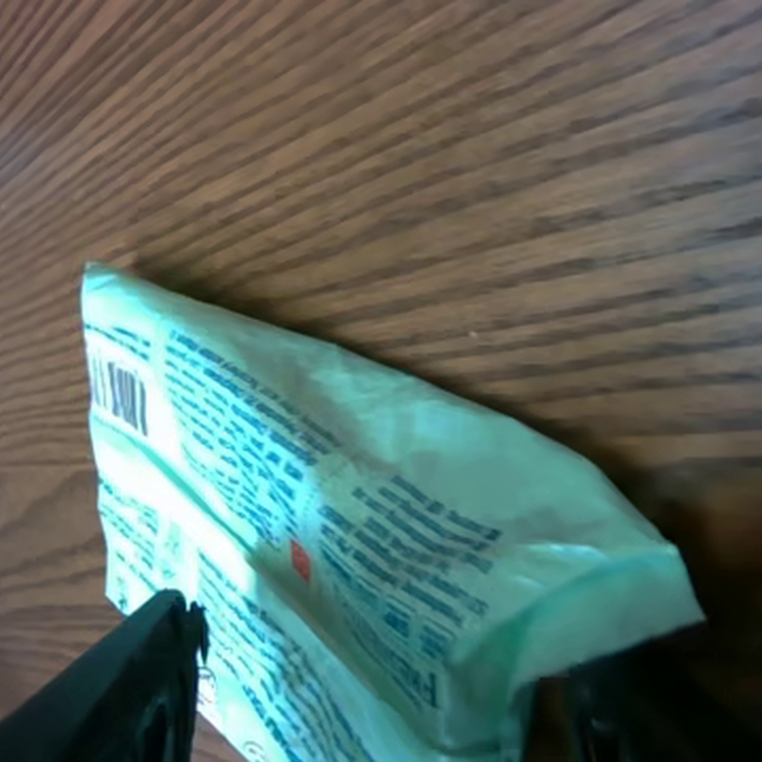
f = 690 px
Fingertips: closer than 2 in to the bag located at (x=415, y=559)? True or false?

True

